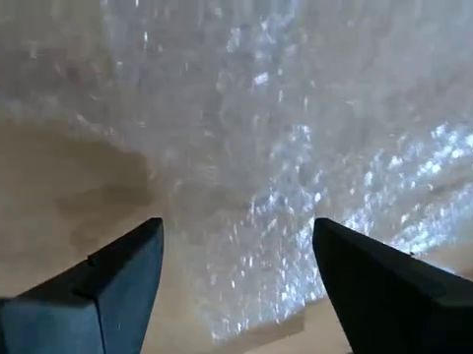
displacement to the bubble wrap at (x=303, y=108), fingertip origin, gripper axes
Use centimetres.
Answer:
2.2 right / 4.0 up / 1.9 forward
